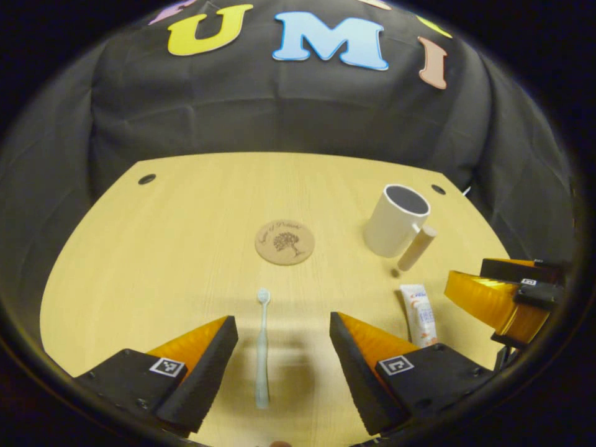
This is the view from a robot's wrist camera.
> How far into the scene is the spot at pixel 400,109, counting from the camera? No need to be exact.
roughly 0.61m
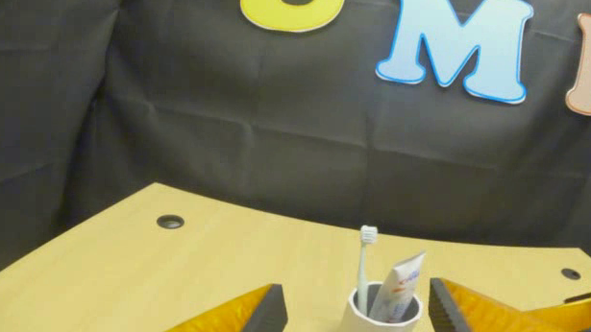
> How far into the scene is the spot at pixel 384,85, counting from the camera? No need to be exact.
roughly 0.75m
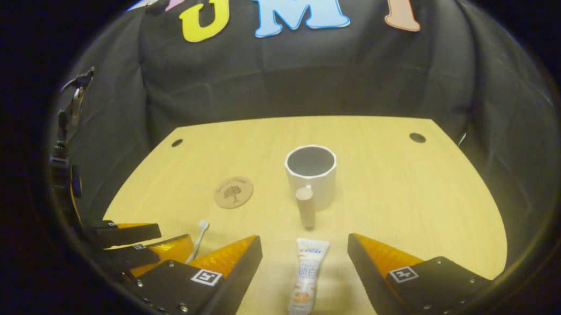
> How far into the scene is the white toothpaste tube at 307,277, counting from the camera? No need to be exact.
roughly 0.17m
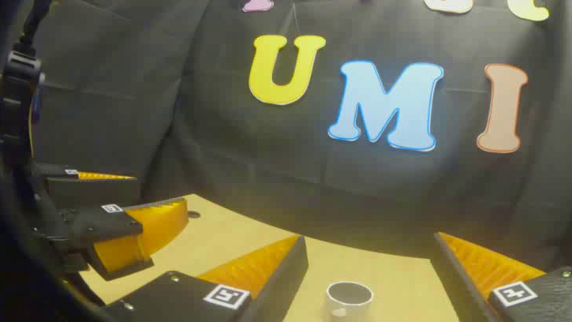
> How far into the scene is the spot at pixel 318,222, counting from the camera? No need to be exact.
roughly 0.85m
